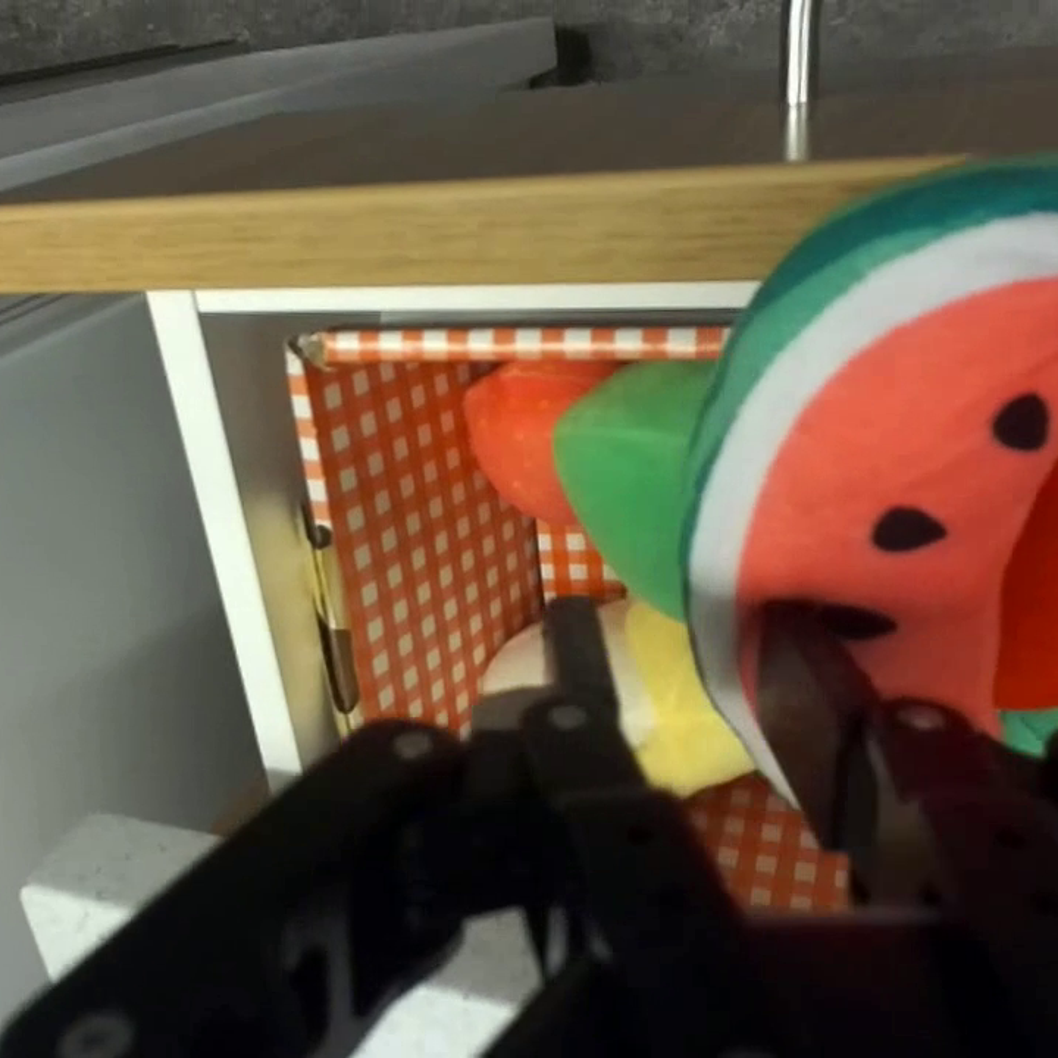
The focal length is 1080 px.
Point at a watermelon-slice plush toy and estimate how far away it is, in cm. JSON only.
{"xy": [925, 332], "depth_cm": 12.6}
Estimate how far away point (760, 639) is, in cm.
16.7
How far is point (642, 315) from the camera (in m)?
0.218
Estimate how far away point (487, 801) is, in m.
0.119
